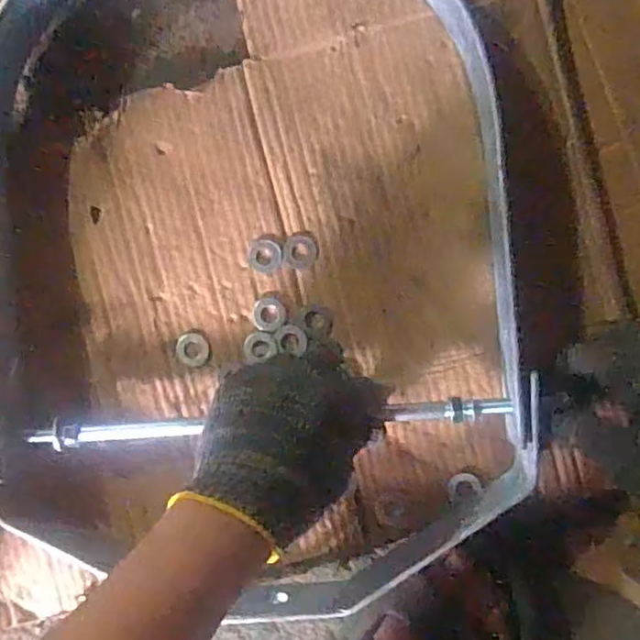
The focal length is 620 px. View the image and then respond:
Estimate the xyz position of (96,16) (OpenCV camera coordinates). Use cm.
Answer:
(-17.4, -23.7, 48.5)

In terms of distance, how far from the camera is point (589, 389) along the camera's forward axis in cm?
45.6

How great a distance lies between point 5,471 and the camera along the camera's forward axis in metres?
0.441

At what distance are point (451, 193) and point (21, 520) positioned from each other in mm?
393

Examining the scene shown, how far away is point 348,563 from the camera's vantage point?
1.555ft

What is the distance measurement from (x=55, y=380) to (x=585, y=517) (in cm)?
40.7

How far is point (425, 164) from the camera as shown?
46.2 centimetres

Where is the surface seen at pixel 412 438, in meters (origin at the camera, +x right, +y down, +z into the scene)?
(0.070, 0.090, 0.468)

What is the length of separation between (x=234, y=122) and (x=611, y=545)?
1.389 ft

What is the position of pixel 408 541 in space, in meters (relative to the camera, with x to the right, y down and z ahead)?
(0.067, 0.168, 0.472)

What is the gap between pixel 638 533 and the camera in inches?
17.92

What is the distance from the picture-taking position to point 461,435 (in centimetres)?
46.6

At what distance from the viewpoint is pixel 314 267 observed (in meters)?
0.468

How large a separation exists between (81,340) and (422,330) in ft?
0.850

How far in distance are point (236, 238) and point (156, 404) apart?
14.0 centimetres

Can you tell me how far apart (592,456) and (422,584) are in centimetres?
15.6

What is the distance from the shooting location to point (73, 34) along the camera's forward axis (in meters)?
0.485

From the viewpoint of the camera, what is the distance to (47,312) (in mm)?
466
